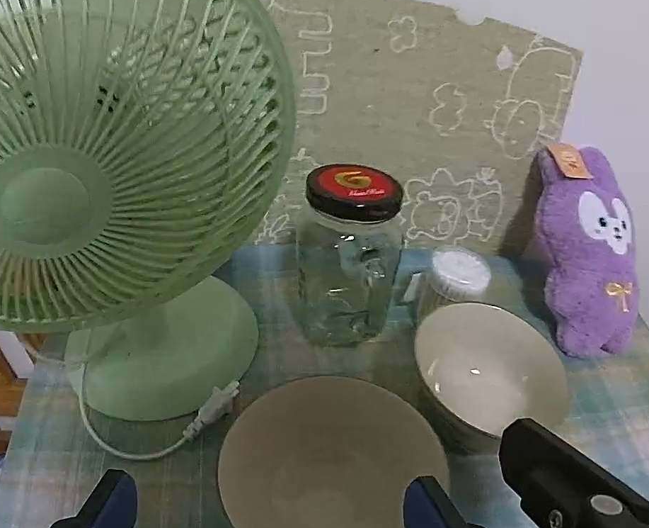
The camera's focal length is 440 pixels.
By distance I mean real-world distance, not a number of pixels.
Straight-line distance, the spot at pixel <450, 225> to the spot at pixel <369, 495>: 33.0 centimetres.
Of the spot at pixel <540, 278> and the matte bowl at <331, 480>, the one nearer the lens is the matte bowl at <331, 480>.
From the camera's viewpoint, the farther of the spot at pixel <465, 242> and the green fan at <66, 150> is the spot at pixel <465, 242>.
The green fan at <66, 150> lies at a distance from the spot at pixel <567, 42> of about 45.7 centimetres.
